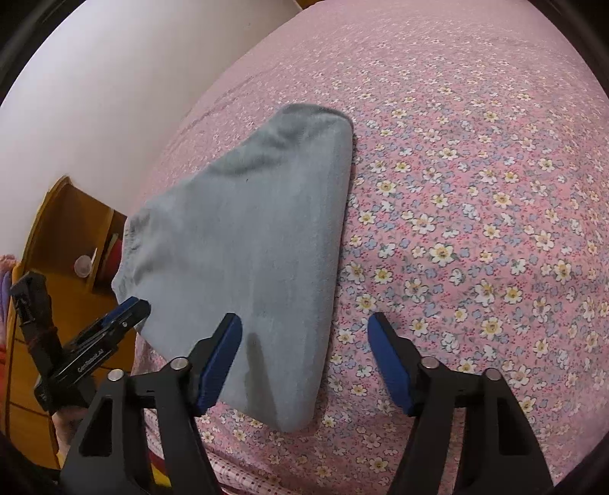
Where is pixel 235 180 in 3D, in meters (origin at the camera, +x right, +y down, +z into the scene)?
(-0.060, -0.069, 0.190)

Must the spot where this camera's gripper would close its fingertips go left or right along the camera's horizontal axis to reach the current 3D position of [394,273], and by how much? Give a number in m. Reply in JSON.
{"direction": "right", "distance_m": 0.044}

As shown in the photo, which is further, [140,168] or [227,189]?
[140,168]

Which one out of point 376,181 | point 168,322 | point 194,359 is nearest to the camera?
point 194,359

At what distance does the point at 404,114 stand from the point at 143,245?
12.79 inches

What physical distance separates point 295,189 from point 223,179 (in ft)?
0.293

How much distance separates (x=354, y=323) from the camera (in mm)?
117

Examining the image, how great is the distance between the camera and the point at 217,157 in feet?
0.775

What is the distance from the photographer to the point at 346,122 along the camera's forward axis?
148mm

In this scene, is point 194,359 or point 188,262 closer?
point 194,359

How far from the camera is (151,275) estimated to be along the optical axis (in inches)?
9.02

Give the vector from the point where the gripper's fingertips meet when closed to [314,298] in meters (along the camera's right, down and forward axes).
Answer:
(0.004, -0.017, -0.008)

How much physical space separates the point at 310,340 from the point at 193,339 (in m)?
0.103

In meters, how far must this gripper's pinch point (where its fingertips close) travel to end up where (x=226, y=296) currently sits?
0.064

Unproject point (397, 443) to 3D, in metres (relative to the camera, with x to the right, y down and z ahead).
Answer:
(0.044, 0.088, 0.081)

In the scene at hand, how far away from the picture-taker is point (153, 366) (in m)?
0.207

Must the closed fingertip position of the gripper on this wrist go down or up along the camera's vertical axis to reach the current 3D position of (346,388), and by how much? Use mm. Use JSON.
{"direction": "down", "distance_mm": 29}

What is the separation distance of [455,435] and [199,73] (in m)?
1.904

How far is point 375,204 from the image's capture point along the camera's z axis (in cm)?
12.9

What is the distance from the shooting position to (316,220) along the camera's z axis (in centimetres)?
13.3

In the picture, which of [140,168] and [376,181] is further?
[140,168]

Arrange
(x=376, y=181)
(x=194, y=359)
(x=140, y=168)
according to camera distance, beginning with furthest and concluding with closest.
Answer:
(x=140, y=168), (x=376, y=181), (x=194, y=359)

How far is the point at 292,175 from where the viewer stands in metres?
0.156

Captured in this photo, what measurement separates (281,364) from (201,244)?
4.90 inches

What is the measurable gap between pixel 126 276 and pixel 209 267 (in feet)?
0.639

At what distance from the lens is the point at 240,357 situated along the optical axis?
5.26 inches

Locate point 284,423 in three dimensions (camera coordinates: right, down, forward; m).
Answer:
(-0.011, 0.090, 0.107)
